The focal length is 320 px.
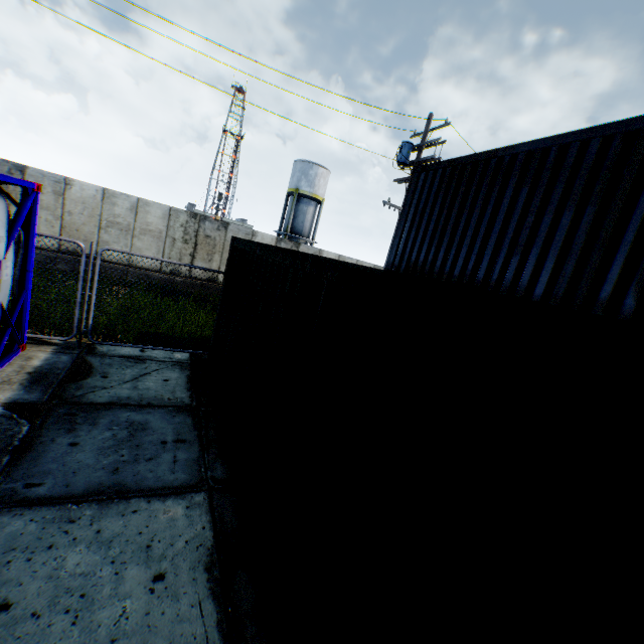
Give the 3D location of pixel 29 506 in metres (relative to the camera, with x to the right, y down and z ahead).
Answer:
(-2.83, 1.79, 3.11)

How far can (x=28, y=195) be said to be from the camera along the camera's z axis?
5.29 metres

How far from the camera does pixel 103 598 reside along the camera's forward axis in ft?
8.34

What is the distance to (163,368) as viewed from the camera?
6.74m

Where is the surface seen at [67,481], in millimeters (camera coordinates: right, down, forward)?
(-2759, 1732, 3496)

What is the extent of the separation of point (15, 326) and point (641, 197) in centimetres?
1008

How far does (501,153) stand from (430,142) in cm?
741

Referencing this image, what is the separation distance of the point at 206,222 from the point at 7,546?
13.9m

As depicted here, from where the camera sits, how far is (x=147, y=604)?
258 centimetres

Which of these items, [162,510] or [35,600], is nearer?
[35,600]

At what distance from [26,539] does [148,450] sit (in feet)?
4.93

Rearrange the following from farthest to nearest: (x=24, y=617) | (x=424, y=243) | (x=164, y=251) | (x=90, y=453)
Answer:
(x=164, y=251), (x=424, y=243), (x=90, y=453), (x=24, y=617)

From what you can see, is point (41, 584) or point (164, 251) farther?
point (164, 251)

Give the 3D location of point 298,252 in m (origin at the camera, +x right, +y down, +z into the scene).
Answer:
(-0.26, -0.76, 3.49)

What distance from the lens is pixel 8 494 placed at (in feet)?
10.4

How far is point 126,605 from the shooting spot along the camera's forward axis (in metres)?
2.54

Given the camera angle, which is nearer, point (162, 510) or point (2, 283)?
point (162, 510)

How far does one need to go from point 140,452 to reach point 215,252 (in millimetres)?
12391

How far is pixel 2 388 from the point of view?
4.74 m

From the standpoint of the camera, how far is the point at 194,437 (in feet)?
15.8

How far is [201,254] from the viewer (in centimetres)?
1500

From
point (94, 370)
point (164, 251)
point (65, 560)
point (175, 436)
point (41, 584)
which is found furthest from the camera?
point (164, 251)

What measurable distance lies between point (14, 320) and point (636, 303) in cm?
939
